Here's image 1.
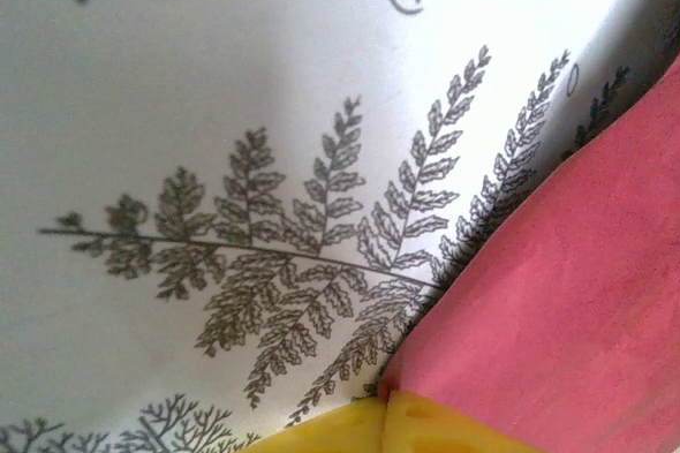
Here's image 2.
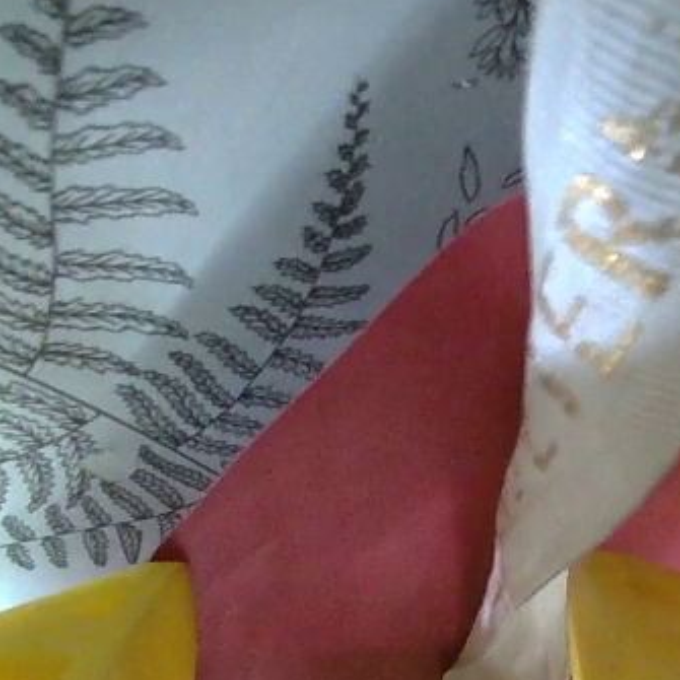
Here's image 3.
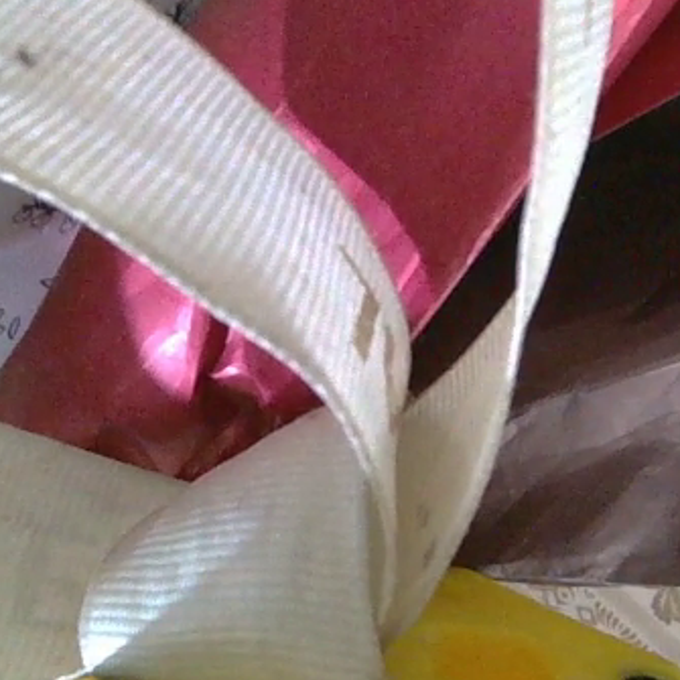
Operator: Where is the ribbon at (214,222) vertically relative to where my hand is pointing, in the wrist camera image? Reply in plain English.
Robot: In the end effector frame, the vertical misalignment between the approach axis and the ribbon at (214,222) is 5.1 centimetres up.
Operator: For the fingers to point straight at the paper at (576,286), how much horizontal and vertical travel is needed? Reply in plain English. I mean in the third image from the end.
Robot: To center the paper at (576,286) on the tool axis, the gripper moves 4.1 centimetres right and 2.4 centimetres up.
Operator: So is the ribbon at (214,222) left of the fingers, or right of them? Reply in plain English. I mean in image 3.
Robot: The lateral correction needed for the ribbon at (214,222) is to the left.
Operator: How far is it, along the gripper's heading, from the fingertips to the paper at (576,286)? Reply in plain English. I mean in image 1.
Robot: Projected onto the approach axis, the distance from the fingertips to the paper at (576,286) comes to 1.3 centimetres.
